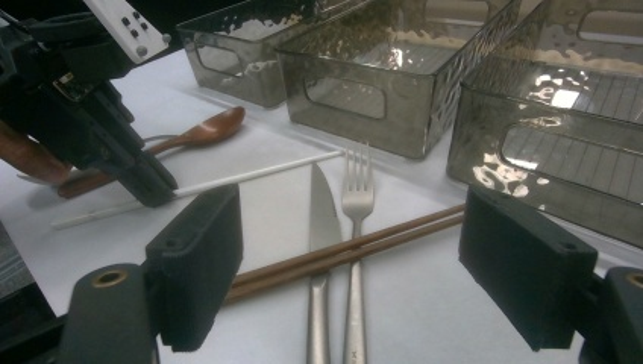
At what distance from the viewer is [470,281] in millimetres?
192

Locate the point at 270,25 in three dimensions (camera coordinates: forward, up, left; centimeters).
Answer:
(51.0, 24.4, 7.8)

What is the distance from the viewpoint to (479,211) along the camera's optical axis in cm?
8.9

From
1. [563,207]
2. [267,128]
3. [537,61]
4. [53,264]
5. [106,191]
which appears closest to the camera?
[563,207]

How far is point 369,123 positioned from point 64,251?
256 mm

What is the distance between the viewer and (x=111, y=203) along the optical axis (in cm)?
27.9

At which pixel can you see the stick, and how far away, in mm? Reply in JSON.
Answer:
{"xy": [258, 175], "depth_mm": 287}

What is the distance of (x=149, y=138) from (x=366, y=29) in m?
0.29

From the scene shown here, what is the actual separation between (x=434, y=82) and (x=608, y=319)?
7.75 inches

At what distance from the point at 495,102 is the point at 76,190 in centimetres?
34.0

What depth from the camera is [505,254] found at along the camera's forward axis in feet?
0.26

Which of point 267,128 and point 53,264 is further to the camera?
point 267,128

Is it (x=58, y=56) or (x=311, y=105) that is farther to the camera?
(x=311, y=105)

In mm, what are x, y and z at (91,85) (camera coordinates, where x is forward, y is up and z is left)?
(214, 63, 150)

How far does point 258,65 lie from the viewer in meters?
0.34

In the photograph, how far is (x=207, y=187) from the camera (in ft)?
0.93

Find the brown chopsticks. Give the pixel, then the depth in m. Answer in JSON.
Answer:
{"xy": [357, 247], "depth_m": 0.205}

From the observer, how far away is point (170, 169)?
30.7cm

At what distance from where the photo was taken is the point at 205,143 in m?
0.33
